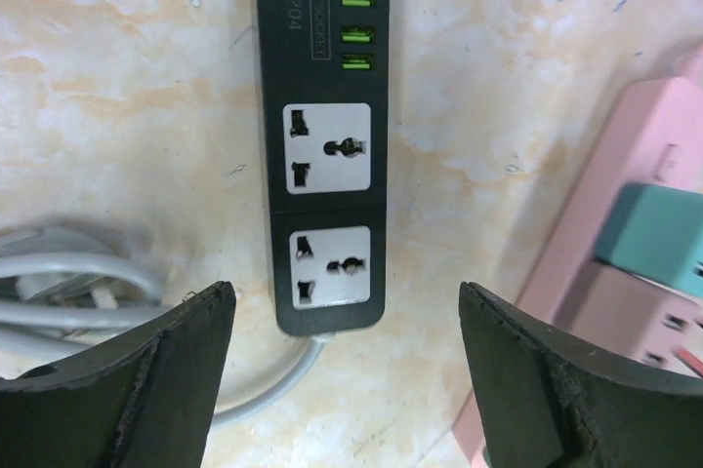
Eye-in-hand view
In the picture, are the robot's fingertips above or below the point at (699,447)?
above
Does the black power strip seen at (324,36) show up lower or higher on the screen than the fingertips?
higher
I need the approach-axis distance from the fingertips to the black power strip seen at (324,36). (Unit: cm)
about 7.1 cm
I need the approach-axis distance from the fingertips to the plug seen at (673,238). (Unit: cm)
about 3.0 cm
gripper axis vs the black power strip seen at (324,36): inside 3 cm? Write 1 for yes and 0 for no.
0
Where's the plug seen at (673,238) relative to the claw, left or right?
right
